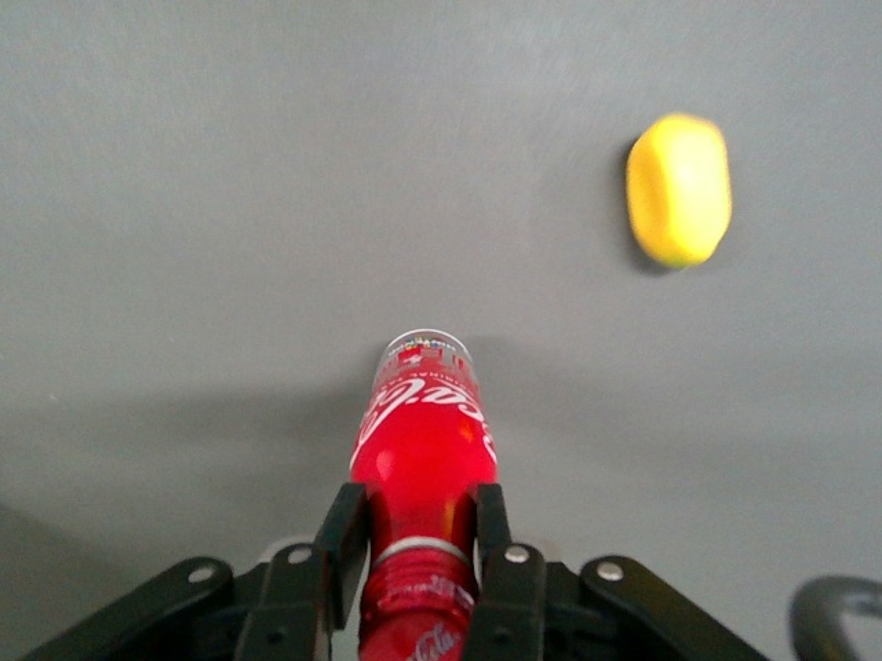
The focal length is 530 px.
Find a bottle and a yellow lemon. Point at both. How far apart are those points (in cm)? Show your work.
Bottle: pixel (423, 444), depth ≈ 15.5 cm
Yellow lemon: pixel (678, 185), depth ≈ 28.6 cm
Offset across the image ≈ 17.3 cm
Depth offset = 28.6 − 15.5 = 13.1 cm
Straight-line distance = √(offset across the image² + depth offset²) = √(17.3² + 13.1²) = 21.7 cm
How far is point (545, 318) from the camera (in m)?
0.341
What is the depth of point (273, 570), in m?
0.104
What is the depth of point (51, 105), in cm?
29.2
